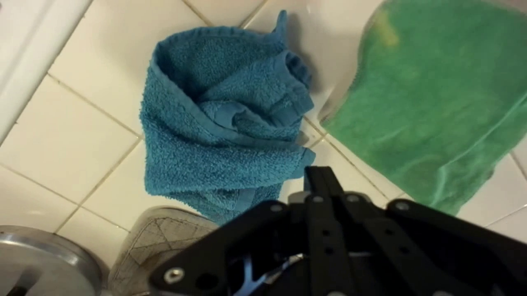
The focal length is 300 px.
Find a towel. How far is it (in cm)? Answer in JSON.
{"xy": [222, 164], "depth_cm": 21.3}
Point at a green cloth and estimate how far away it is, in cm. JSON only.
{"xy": [436, 106], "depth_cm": 24.1}
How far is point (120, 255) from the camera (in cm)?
33.0
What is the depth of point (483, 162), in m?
0.270
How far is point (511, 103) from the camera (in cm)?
23.8
